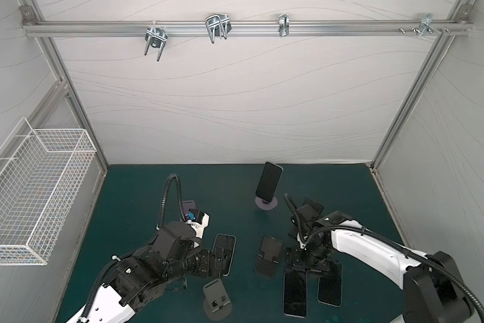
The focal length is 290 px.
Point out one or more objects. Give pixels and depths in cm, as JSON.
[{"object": "dark centre stand", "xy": [268, 259], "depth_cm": 91.5}, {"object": "back centre phone", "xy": [270, 177], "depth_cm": 100.2}]
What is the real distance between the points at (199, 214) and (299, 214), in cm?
26.5
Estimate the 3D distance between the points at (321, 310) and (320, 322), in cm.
3.8
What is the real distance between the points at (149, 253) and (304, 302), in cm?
54.1
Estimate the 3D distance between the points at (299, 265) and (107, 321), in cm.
50.3
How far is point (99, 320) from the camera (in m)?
0.446
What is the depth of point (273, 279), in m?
0.922
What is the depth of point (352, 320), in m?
0.832
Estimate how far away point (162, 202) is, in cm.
51.7
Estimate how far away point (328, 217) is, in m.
0.664
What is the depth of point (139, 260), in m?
0.539
